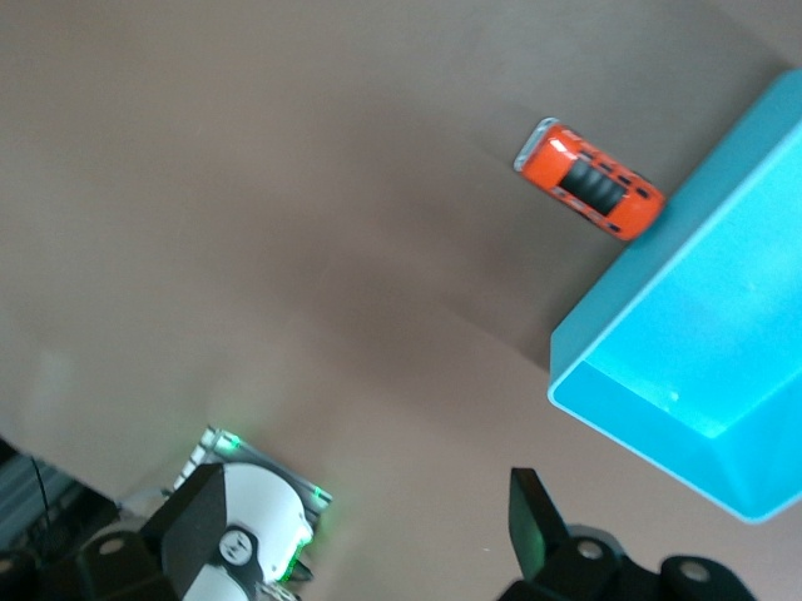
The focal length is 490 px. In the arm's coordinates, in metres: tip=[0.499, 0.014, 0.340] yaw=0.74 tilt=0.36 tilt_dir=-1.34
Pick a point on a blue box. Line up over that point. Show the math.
Blue box: pixel (678, 353)
Going straight down, the gripper lands at: (452, 216)
Gap right in the image ≈ 0.236 m
Gap up in the image ≈ -0.134 m
Image right, in the arm's axes = (cos(yaw), sin(yaw)) = (cos(0.74), sin(0.74)) = (0.738, 0.674)
Image up, in the arm's axes = (-sin(yaw), cos(yaw)) = (-0.674, 0.738)
Move = gap right × image right + gap up × image up = 0.236 × (0.738, 0.674) + (-0.134) × (-0.674, 0.738) = (0.264, 0.060) m
New position = tip + move = (0.499, 0.014) + (0.264, 0.060) = (0.763, 0.074) m
Length of the move = √(0.264² + 0.060²) = 0.271 m
Lined up to begin with (within 0.02 m)? 0.271 ≥ 0.02, so no
